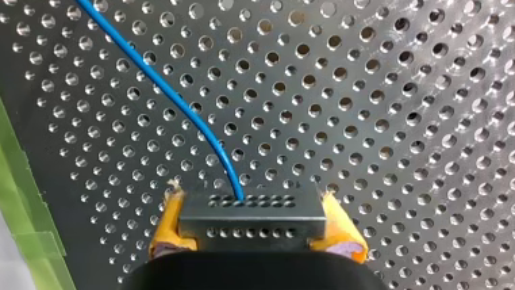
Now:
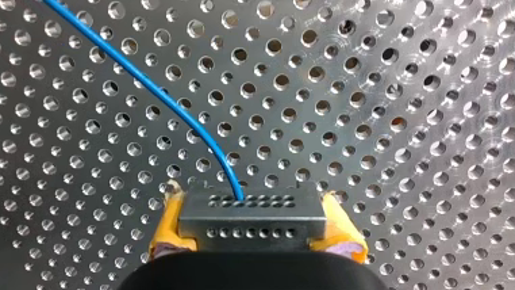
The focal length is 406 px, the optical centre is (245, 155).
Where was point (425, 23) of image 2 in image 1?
[437, 29]
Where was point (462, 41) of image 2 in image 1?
[471, 44]
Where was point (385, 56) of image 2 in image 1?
[402, 58]
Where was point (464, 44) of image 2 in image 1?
[473, 47]
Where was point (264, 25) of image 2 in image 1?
[293, 32]
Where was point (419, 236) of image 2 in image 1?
[432, 220]
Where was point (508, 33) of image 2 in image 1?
[513, 37]
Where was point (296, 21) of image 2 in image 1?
[323, 27]
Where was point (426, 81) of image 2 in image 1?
[438, 81]
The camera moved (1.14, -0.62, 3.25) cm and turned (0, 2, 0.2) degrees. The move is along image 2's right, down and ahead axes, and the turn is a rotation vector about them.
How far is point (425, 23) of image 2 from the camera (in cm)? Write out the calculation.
Same point in image 1: (437, 29)
Lens distortion: small
Without the rotation = (437, 29) rotated by (0, -2, -0.2) degrees = (420, 30)
Disparity in y = 30 − 23 = 7 px, too small to triangulate
Depth by eye ≈ 21.4 cm
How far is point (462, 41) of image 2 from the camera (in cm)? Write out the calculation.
Same point in image 1: (471, 44)
Lens distortion: small
Without the rotation = (471, 44) rotated by (0, -2, -0.2) degrees = (452, 45)
Disparity in x = 452 − 462 = -10 px
Pixels from centre = 452 − 245 = 207 px
Depth = (focal length × move right − pixels from centre × move ahead) ÷ disparity = (406 × 1.14 − 207 × 3.25) ÷ (-10) = (462.84 − 672.75) ÷ (-10) = -209.91 ÷ (-10) = 21.0 cm
